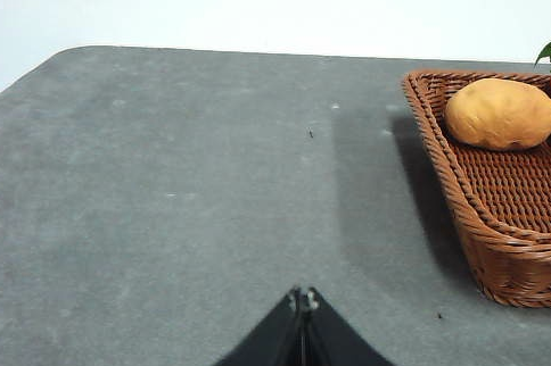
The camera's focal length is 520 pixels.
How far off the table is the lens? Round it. 0.21 m
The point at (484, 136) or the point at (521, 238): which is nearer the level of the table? the point at (484, 136)
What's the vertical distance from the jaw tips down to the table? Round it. 0.12 m
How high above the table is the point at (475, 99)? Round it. 0.06 m
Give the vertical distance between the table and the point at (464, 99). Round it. 0.06 m
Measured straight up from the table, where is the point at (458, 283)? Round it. 0.00 m
